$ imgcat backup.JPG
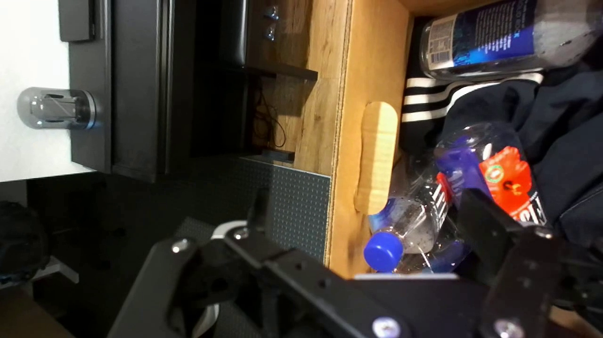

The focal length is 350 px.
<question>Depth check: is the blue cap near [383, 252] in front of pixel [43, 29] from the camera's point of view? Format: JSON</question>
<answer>{"answer": true}</answer>
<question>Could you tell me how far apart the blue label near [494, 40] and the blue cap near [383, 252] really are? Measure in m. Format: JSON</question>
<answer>{"answer_m": 0.202}</answer>
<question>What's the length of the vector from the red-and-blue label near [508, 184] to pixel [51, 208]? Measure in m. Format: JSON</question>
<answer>{"answer_m": 3.410}</answer>
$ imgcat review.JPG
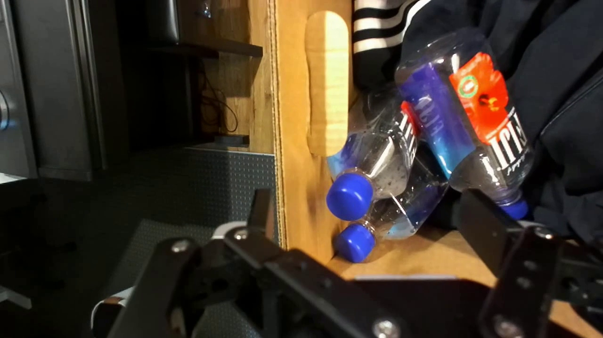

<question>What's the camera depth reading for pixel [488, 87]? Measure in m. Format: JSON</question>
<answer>{"answer_m": 0.259}</answer>
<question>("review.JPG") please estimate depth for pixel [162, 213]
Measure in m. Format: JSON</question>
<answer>{"answer_m": 1.834}</answer>
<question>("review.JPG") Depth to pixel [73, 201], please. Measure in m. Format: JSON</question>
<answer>{"answer_m": 2.109}</answer>
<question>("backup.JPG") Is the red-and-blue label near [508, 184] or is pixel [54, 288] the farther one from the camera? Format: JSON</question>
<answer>{"answer": "pixel [54, 288]"}</answer>
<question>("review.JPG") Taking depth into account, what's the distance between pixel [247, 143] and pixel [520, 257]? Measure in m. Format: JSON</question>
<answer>{"answer_m": 1.506}</answer>
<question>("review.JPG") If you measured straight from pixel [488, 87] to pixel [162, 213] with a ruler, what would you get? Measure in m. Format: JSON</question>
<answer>{"answer_m": 1.830}</answer>
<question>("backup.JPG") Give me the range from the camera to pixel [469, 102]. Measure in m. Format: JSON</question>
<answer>{"answer_m": 0.351}</answer>
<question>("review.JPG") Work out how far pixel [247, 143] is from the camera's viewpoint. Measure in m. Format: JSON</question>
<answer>{"answer_m": 1.563}</answer>
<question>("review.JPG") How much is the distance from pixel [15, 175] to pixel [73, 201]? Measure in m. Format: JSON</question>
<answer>{"answer_m": 1.295}</answer>
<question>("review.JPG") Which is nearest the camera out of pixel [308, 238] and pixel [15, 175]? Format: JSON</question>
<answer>{"answer": "pixel [308, 238]"}</answer>
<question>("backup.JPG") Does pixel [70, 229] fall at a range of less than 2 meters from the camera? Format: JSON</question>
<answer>{"answer": false}</answer>
